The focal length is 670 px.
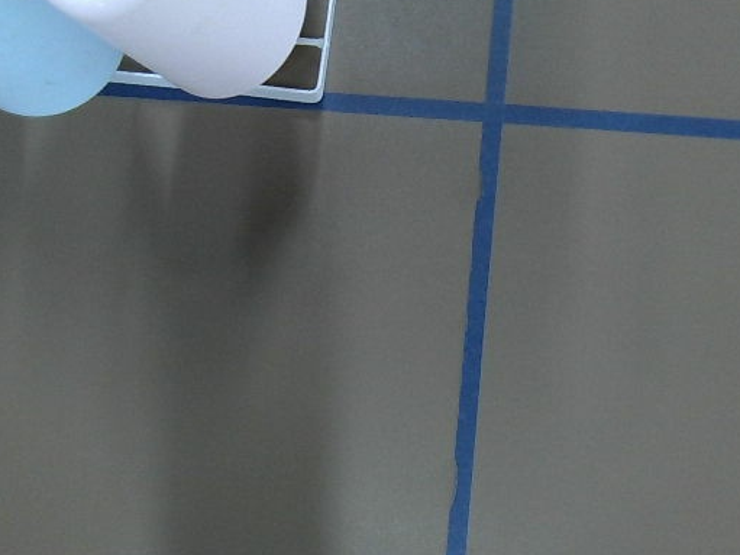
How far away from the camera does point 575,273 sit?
1.134 feet

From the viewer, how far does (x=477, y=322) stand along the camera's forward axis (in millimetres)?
345

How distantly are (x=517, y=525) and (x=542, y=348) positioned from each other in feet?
0.297

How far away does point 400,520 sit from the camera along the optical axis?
340 millimetres

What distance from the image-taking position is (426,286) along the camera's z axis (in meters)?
0.347

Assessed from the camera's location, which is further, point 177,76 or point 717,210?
point 717,210

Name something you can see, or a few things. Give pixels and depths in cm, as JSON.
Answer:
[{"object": "pink cup", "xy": [168, 15], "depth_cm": 20.8}]

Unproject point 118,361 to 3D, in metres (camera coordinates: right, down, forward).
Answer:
(-0.133, 0.044, 0.347)

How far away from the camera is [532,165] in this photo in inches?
13.74

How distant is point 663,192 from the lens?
0.347m

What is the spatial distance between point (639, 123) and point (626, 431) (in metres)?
0.156

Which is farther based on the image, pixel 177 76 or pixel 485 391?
pixel 485 391

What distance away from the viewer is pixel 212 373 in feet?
1.135

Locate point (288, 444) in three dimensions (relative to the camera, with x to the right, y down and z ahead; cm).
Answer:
(-4.2, 8.6, 34.3)

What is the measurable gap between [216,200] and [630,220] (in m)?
0.213

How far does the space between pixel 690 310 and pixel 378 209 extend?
165mm

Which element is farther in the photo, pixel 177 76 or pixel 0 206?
pixel 0 206

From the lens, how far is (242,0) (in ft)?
0.742
